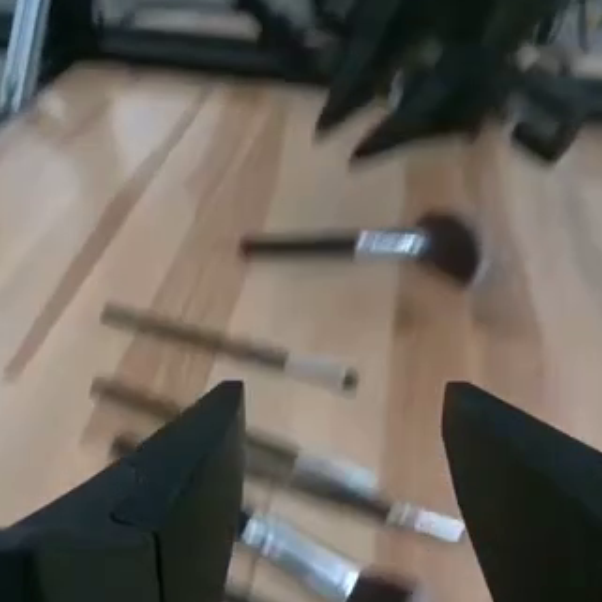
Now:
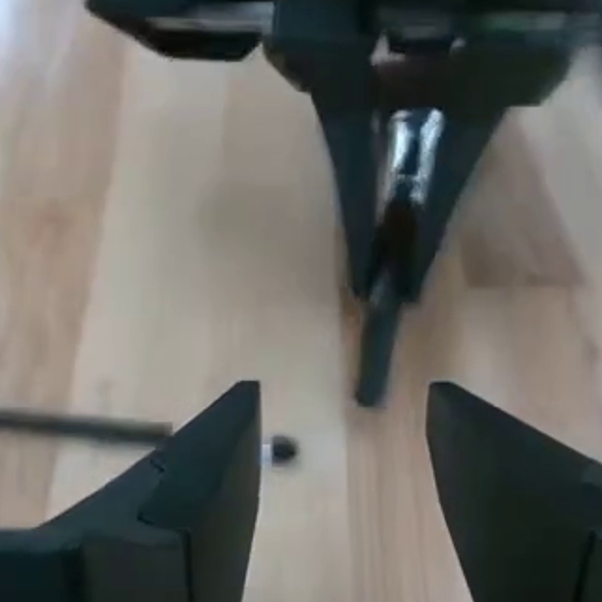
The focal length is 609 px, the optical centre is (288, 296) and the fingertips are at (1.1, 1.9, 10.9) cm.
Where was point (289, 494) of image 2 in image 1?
[351, 414]
